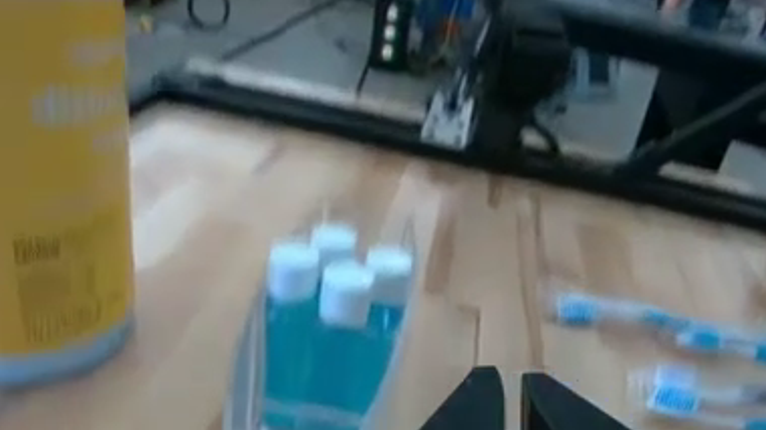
1. left/right distance from the fingertips to the white lid at pixel (x=347, y=277)
Give it in cm. Answer in JSON. Use signs: + is left.
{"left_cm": 5.7}
2. Exercise: find the lateral displacement from the fingertips to the toothbrush at pixel (x=674, y=400). Give it in cm. Answer in JSON. Count left as positive.
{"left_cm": -12.6}
3. If the gripper moves 40cm in the direction it points, is it still short of the white lid at pixel (x=347, y=277), or not? Answer in JSON.
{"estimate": false}
4. Vertical offset of the toothbrush at pixel (x=674, y=400) w.r.t. gripper axis, end-effector frame. Give it in cm. Answer in JSON. Use signs: + is down.
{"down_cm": 15.4}
